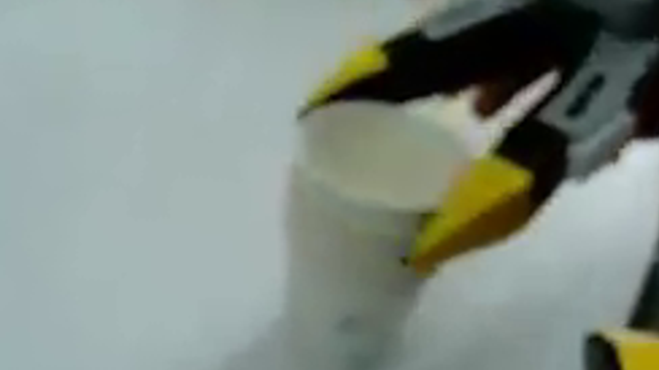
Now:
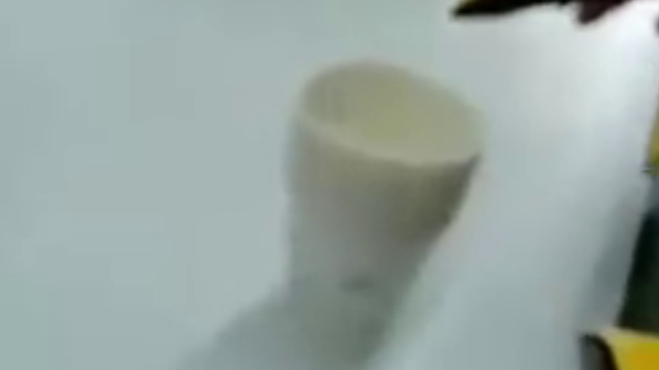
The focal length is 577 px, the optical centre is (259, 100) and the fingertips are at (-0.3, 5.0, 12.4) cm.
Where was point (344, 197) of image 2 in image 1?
[330, 237]
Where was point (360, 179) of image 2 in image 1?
[344, 222]
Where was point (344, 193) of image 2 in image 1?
[330, 233]
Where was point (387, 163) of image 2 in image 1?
[373, 205]
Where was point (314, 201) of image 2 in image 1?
[304, 237]
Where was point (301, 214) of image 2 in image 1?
[293, 248]
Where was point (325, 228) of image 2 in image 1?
[314, 262]
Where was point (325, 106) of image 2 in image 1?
[317, 149]
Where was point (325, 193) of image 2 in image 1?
[313, 231]
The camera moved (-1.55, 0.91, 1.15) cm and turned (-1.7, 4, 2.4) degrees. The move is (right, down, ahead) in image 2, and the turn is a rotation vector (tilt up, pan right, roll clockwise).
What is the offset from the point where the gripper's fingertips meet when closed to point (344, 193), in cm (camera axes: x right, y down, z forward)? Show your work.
Same point in image 1: (330, 233)
Lens distortion: small
Without the rotation = (330, 233) rotated by (1.7, -4, -2.4) degrees = (294, 212)
Shift in x = 294 - 344 = -50 px
Pixels from centre = 294 - 259 = 35 px
Depth = (focal length · move right - pixels from centre · move ahead) / shift = (577 · (-1.55) - 35 · 1.15) / (-50) = (-894.35 - 40.25) / (-50) = -934.6 / (-50) = 18.7 cm
Right of the camera = (x - centre x) · depth / focal length = (344 - 259) · 18.7 / 577 = 2.8 cm
Down from the camera = (y - centre y) · depth / focal length = (193 - 100) · 18.7 / 577 = 3.0 cm
From the fingertips = (right, down, depth) - fingertips = (2.8, 3.0, 18.7) - (-0.3, 5.0, 12.4) = (3.1, -2.0, 6.3) cm
Is that point where the fingertips would close? no
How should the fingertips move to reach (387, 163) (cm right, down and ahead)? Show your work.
Same point in image 1: (373, 205)
Lens distortion: small
Without the rotation = (373, 205) rotated by (1.7, -4, -2.4) degrees = (335, 182)
Shift in x = 335 - 387 = -52 px
Pixels from centre = 335 - 259 = 76 px
Depth = (focal length · move right - pixels from centre · move ahead) / shift = (577 · (-1.55) - 76 · 1.15) / (-52) = (-894.35 - 87.4) / (-52) = -981.75 / (-52) = 18.9 cm
Right of the camera = (x - centre x) · depth / focal length = (387 - 259) · 18.9 / 577 = 4.2 cm
Down from the camera = (y - centre y) · depth / focal length = (163 - 100) · 18.9 / 577 = 2.1 cm
From the fingertips = (right, down, depth) - fingertips = (4.2, 2.1, 18.9) - (-0.3, 5.0, 12.4) = (4.5, -2.9, 6.5) cm
Is that point where the fingertips would close? no
